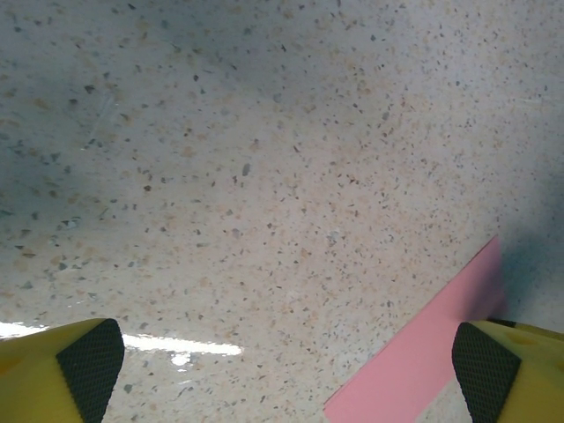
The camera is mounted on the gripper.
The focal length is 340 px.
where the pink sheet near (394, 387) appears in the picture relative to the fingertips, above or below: below
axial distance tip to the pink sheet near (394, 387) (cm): 10
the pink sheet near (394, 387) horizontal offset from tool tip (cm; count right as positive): +8
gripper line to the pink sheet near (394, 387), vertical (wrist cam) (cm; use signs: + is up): -15
